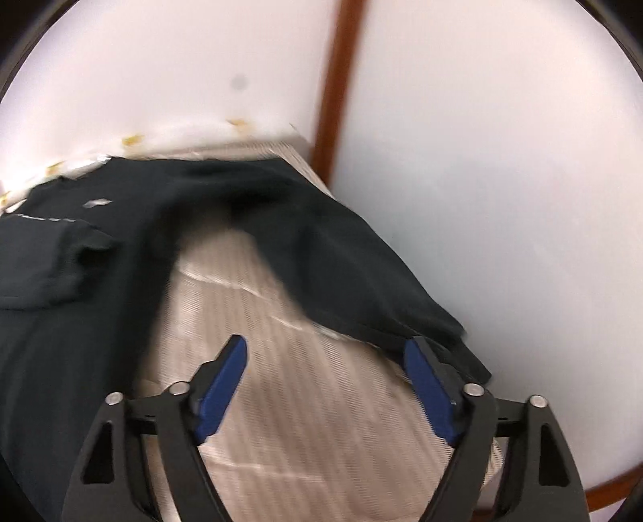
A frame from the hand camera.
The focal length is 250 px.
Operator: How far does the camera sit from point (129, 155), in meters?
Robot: 0.340
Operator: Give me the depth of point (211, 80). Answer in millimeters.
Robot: 363
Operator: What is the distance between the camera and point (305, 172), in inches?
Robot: 14.8
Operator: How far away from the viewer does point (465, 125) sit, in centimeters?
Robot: 24.5
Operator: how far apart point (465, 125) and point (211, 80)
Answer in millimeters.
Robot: 491
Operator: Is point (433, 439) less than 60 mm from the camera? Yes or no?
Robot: No
